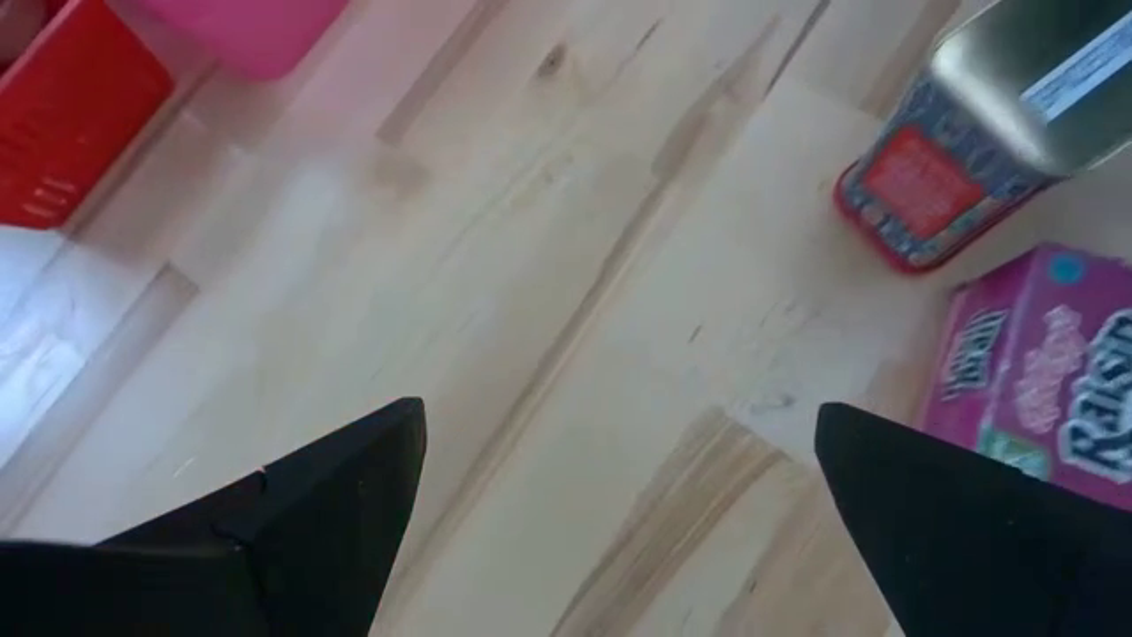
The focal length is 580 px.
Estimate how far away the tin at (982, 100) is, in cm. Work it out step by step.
Actual size ≈ 4.4 cm
Endpoints: (943, 38), (1040, 190)
Size in pixels = sqrt((1040 - 943)^2 + (190 - 38)^2) = 180 px
Depth = focal length * actual size / size in pixels = 580 * 4.4 / 180 = 14.2 cm
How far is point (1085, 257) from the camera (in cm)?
16.2
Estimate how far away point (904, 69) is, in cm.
22.3
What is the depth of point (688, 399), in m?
0.207
